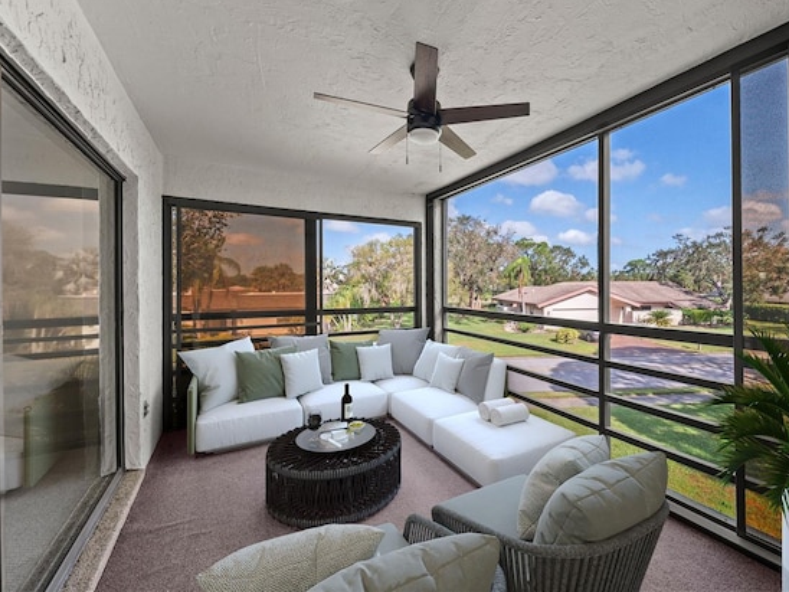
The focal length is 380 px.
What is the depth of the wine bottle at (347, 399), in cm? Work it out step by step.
Edges: (347, 383), (345, 421)
Actual size: about 31.5 cm
Apparent size = sqrt((347 - 345)^2 + (421 - 383)^2) = 38 px
Depth = focal length * actual size / apparent size = 380 * 31.5 / 38 = 315.0 cm
